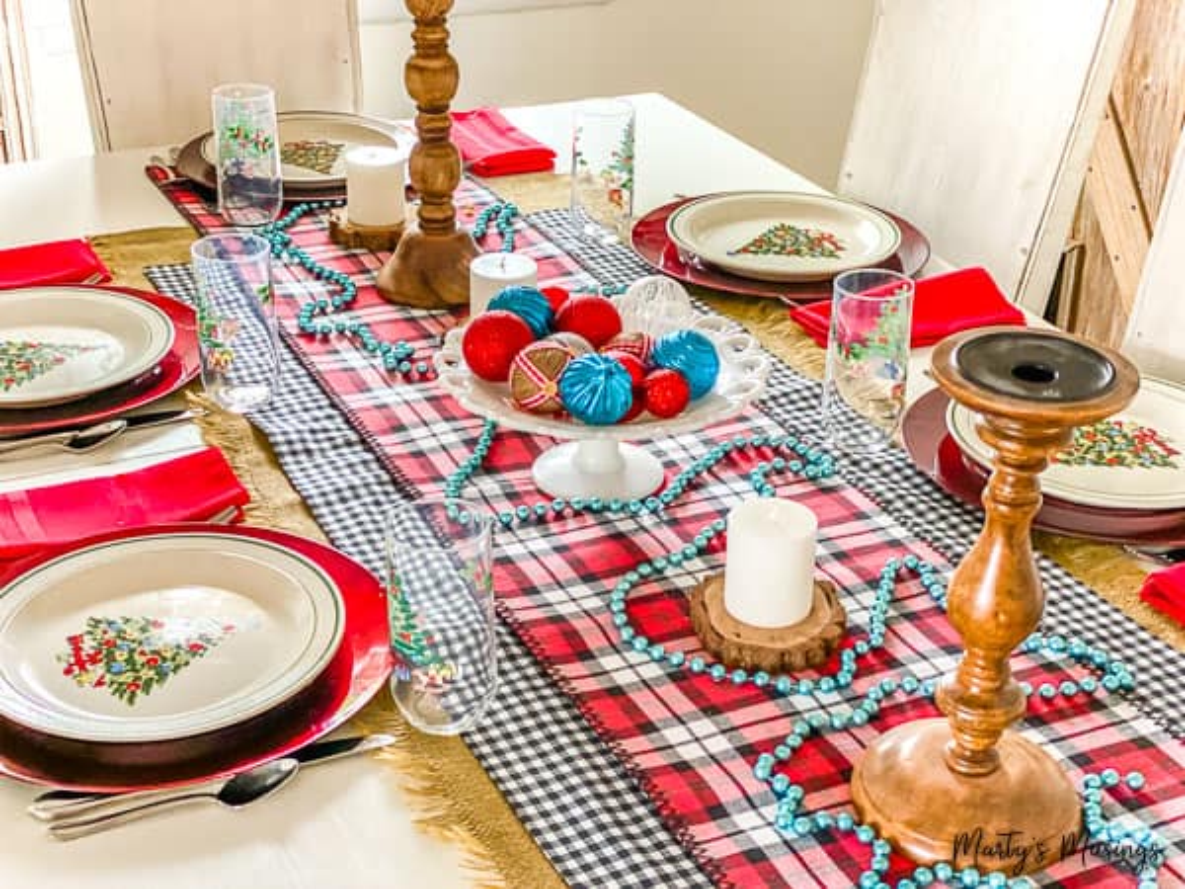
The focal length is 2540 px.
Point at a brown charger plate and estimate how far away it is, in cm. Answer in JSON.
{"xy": [749, 287], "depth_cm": 258.2}
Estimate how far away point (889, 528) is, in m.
2.146
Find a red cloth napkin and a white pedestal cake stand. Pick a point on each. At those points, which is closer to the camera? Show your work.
Red cloth napkin: at (933, 309), depth ≈ 251.6 cm
White pedestal cake stand: at (609, 445), depth ≈ 220.5 cm
Compare the depths: 220.5 < 251.6
Closer to the camera: white pedestal cake stand
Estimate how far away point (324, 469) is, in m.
2.239
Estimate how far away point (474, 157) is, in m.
2.994
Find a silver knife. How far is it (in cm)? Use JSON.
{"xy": [109, 803], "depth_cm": 180.3}
